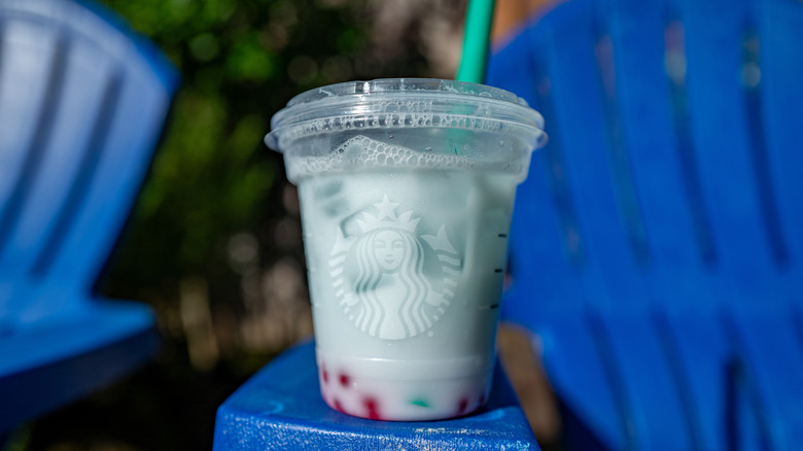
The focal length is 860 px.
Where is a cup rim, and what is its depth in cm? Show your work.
Pixel: (407, 93)
Endpoints: (271, 119), (536, 111)
Apparent size = sqrt((536 - 271)**2 + (119 - 111)**2) = 265 px
Real size ~ 9.5 cm
Distance = focal length * real size / apparent size = 860 * 9.5 / 265 = 30.8 cm
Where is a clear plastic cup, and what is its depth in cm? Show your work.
Pixel: (405, 236)
Endpoints: (405, 418), (408, 78)
Apparent size = sqrt((408 - 405)**2 + (418 - 78)**2) = 340 px
Real size ~ 12.0 cm
Distance = focal length * real size / apparent size = 860 * 12.0 / 340 = 30.4 cm
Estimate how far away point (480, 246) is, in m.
0.307
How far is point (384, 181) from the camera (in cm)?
29.7
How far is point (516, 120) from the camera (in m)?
0.314
